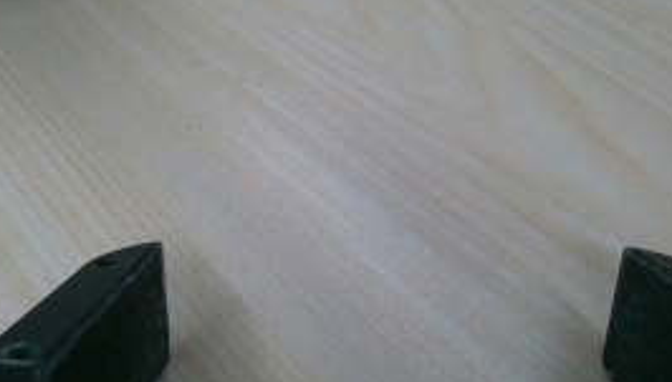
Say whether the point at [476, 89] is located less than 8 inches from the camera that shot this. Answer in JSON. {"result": true}
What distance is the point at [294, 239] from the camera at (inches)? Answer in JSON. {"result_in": 5}
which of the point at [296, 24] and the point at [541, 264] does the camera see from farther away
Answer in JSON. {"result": "point at [296, 24]"}
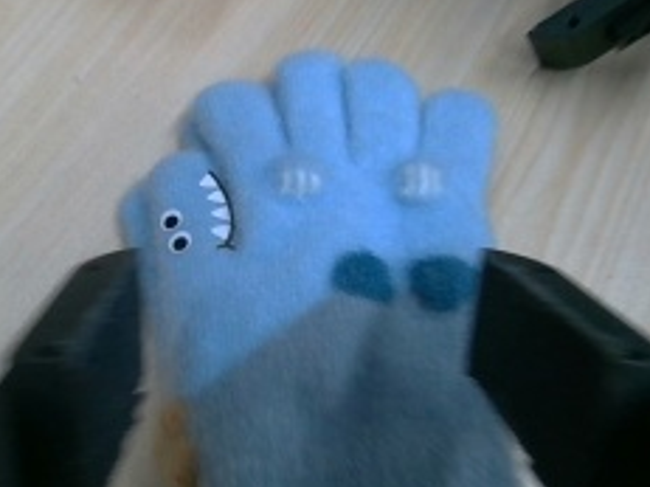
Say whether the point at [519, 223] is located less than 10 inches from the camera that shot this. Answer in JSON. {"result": true}
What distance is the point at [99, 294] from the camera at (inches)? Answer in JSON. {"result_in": 3}
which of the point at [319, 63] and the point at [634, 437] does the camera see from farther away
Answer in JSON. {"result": "point at [319, 63]"}
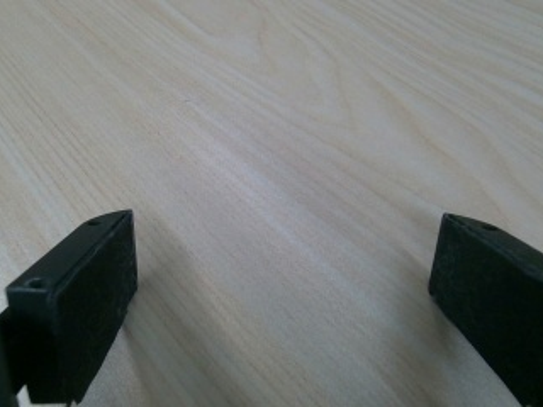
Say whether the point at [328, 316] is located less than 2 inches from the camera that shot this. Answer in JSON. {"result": false}
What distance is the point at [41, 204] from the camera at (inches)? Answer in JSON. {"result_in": 4}
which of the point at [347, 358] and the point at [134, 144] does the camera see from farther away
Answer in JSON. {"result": "point at [134, 144]"}
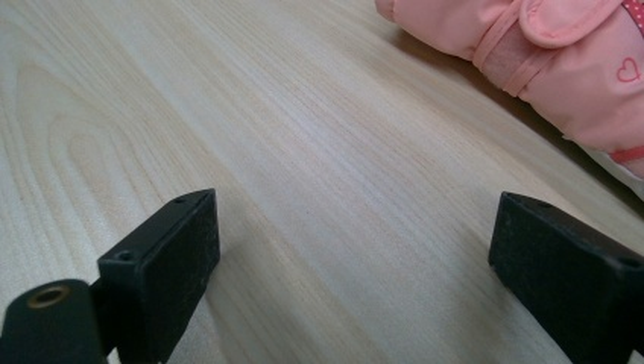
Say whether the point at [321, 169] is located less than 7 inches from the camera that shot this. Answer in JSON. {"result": true}
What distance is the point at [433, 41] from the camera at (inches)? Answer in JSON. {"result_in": 5}
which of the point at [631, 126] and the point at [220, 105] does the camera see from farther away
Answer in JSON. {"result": "point at [220, 105]"}
